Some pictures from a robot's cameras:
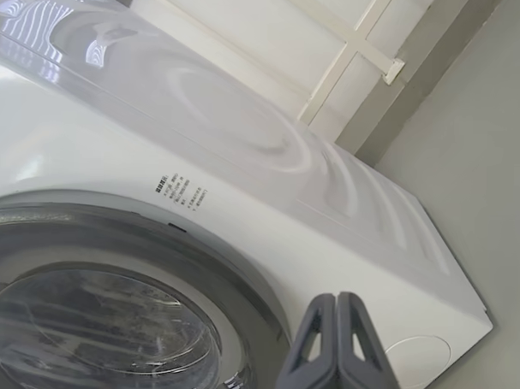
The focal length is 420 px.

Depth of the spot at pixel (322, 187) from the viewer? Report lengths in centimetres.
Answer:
54.7
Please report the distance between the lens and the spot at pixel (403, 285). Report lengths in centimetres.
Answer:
47.4
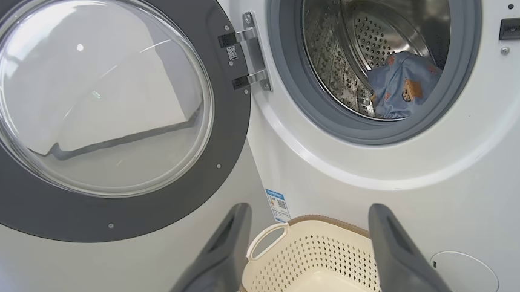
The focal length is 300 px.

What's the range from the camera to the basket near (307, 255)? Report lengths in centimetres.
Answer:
61.6
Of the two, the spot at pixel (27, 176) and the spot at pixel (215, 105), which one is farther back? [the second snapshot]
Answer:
spot at pixel (215, 105)
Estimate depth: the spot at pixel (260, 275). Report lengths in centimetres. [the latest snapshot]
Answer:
55.4
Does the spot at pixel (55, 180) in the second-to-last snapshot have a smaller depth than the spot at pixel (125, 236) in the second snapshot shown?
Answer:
Yes
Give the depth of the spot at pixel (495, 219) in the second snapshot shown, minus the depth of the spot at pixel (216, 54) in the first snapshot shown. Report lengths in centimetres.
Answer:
-86.0
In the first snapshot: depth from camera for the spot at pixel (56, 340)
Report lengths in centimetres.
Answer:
51.8
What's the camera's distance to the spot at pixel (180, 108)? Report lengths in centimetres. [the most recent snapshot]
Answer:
49.7
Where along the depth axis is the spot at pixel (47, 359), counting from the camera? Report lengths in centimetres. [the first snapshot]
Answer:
53.0
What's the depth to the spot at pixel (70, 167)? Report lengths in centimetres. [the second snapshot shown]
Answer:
44.0
